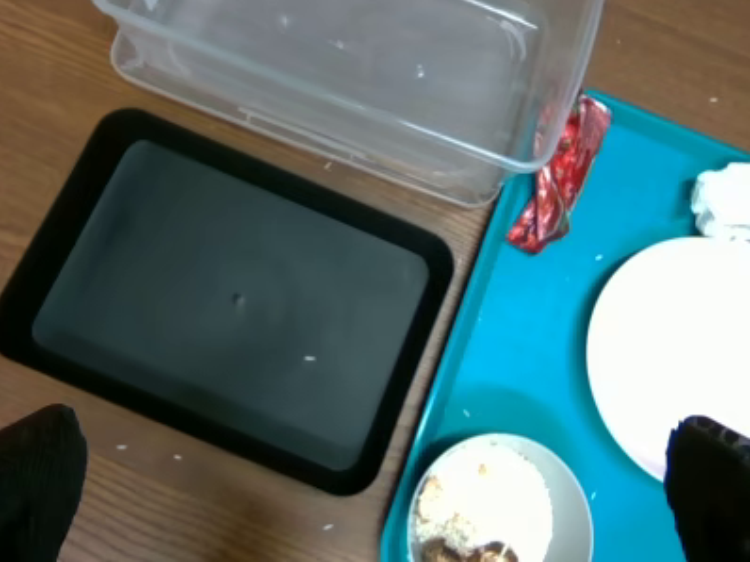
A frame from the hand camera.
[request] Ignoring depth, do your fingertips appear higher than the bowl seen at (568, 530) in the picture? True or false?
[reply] True.
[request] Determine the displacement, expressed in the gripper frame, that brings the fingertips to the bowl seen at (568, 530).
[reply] Right by 12.7 centimetres / down by 28.9 centimetres / forward by 20.4 centimetres.
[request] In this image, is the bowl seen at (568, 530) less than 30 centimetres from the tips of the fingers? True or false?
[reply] False.
